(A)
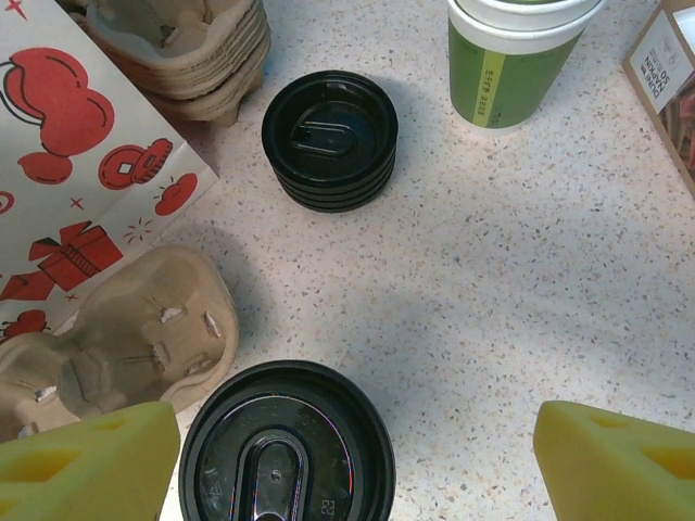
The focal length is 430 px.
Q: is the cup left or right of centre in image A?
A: right
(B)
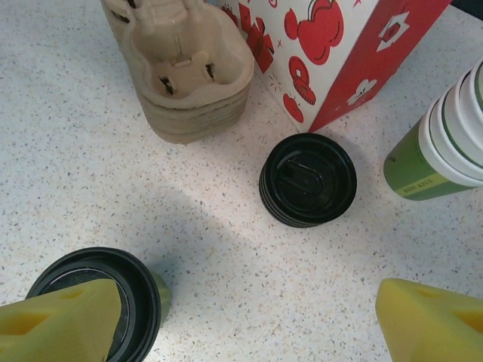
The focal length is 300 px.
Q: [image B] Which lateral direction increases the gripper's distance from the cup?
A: left
